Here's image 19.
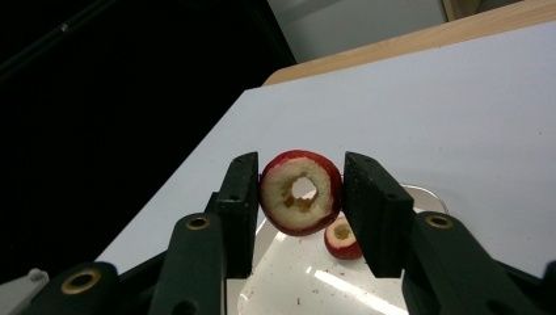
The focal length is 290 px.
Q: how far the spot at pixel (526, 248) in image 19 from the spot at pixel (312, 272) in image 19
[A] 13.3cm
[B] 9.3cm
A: [A] 13.3cm
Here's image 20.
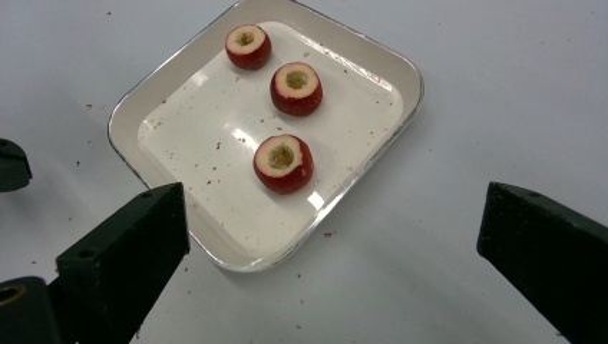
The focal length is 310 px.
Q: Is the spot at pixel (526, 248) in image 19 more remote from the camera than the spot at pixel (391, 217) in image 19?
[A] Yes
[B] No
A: [A] Yes
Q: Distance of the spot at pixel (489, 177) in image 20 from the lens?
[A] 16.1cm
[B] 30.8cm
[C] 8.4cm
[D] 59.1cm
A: [A] 16.1cm
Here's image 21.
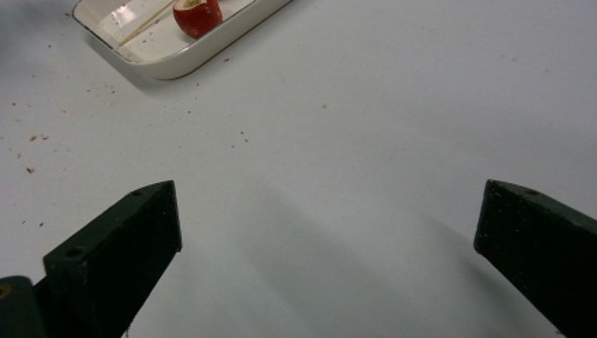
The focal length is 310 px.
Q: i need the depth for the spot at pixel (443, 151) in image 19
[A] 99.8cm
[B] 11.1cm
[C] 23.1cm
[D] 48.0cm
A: [C] 23.1cm
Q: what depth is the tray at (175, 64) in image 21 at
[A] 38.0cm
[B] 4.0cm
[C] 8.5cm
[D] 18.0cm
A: [D] 18.0cm
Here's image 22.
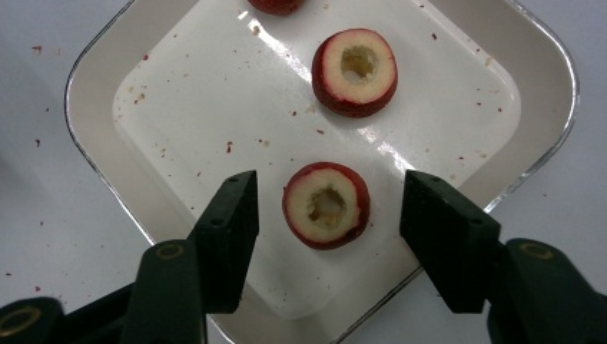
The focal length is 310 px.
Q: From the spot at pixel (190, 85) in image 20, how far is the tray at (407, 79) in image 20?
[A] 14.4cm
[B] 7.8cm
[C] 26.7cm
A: [A] 14.4cm
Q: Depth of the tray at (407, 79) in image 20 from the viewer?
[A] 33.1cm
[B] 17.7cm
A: [B] 17.7cm
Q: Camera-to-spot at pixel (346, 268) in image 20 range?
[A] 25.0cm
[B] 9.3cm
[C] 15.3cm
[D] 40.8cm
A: [C] 15.3cm
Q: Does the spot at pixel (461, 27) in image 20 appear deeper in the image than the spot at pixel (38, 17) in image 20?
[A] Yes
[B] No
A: [B] No
